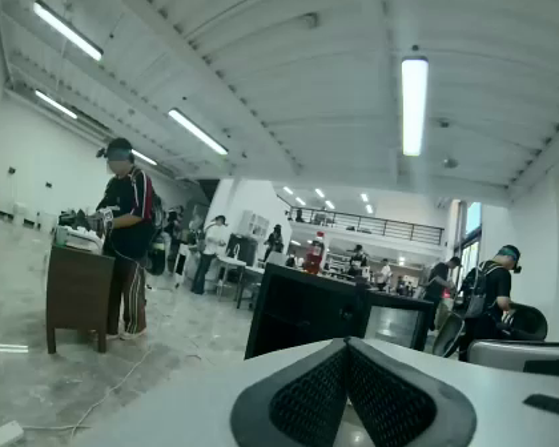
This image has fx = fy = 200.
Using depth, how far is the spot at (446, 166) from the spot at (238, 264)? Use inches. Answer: 148
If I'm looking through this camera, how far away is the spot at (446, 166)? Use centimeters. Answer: 166
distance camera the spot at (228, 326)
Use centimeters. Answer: 254
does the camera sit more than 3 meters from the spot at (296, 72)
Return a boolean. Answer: False
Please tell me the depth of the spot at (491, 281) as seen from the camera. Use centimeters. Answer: 99
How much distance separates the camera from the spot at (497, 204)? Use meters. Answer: 1.91
